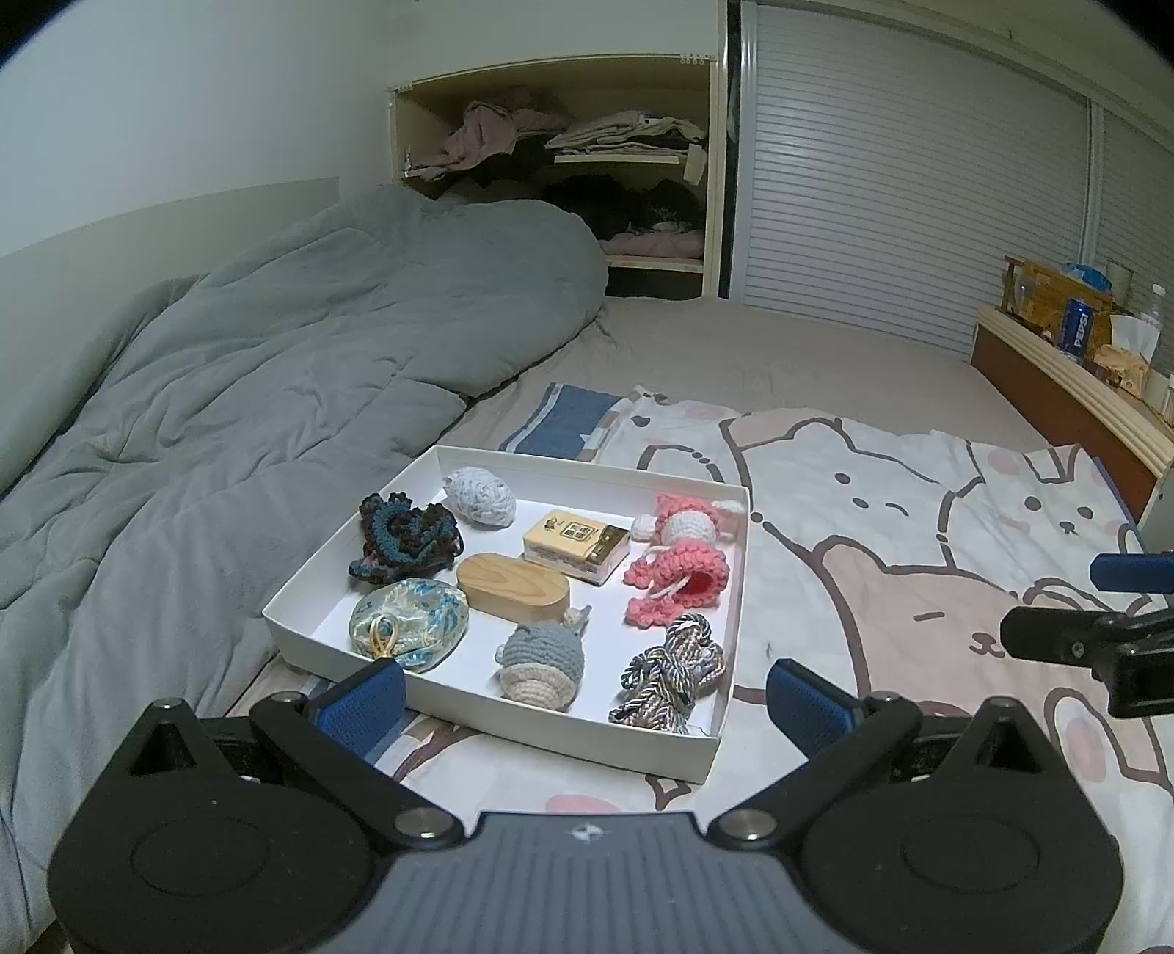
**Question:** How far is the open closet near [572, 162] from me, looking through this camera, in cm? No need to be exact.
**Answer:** 105 cm

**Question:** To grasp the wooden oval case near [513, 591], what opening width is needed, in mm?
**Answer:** 48 mm

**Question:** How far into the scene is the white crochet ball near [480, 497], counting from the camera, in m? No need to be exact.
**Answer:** 0.47 m

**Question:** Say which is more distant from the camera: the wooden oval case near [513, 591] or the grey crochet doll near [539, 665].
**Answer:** the wooden oval case

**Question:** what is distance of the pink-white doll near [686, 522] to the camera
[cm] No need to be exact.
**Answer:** 42 cm

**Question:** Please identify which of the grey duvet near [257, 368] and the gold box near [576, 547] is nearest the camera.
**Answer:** the gold box

